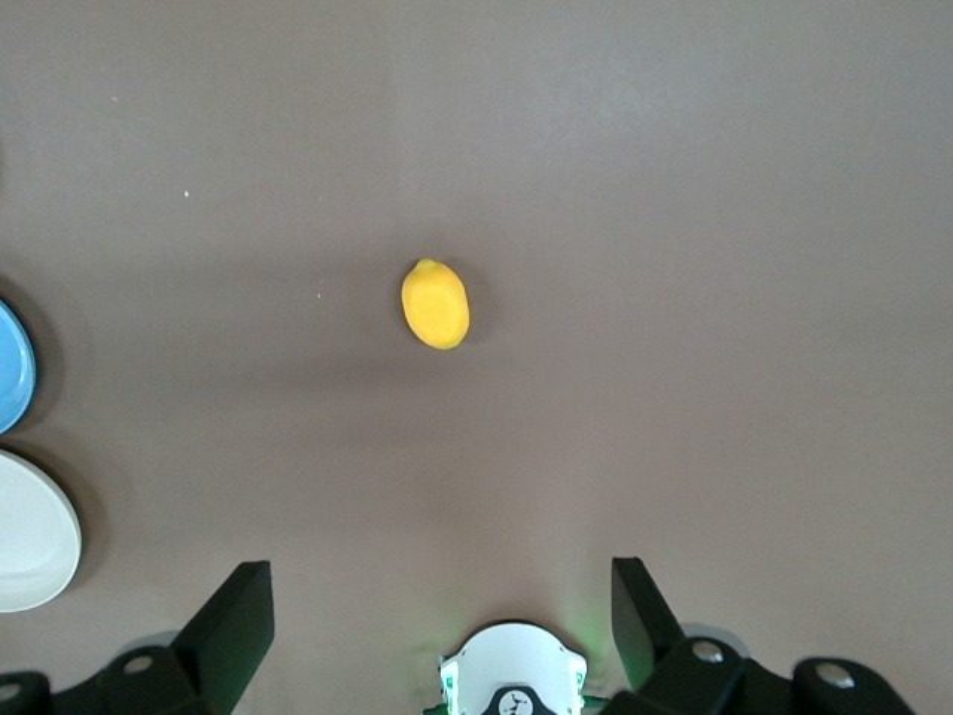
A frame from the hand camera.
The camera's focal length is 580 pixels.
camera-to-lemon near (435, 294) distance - 0.541 m
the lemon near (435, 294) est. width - 0.061 m
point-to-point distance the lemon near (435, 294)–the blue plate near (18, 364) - 0.457 m
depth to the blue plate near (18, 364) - 0.605 m
